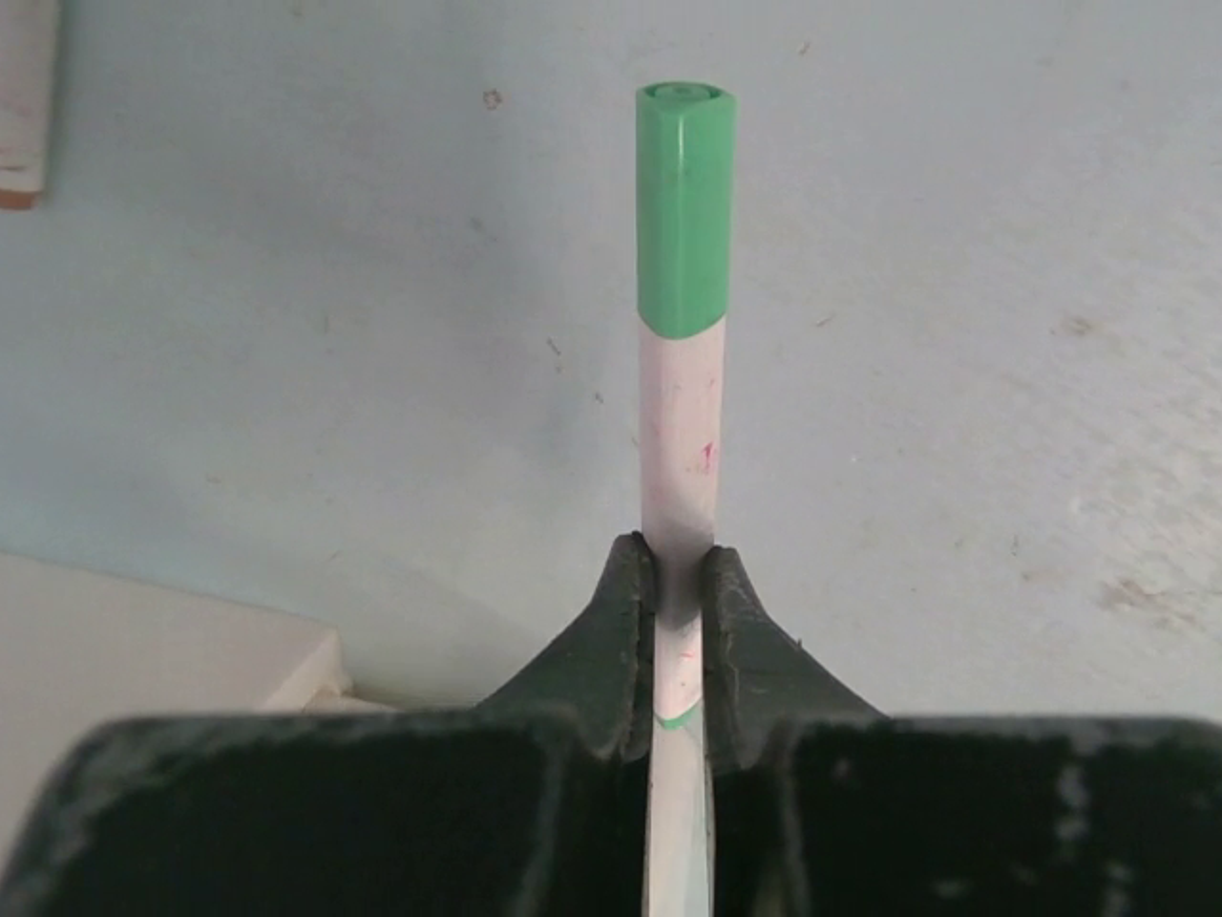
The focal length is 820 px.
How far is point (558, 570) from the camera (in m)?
0.229
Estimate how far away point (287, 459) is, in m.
0.230
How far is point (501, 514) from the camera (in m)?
0.225
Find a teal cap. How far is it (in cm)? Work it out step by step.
Pixel: (686, 109)
Opposite edges: (686, 83), (686, 337)
Size in pixels = 337 − 83 = 254 px
True size ≈ 3.1 cm
Depth = focal length × true size ÷ size in pixels = 820 × 3.1 ÷ 254 = 10.0 cm
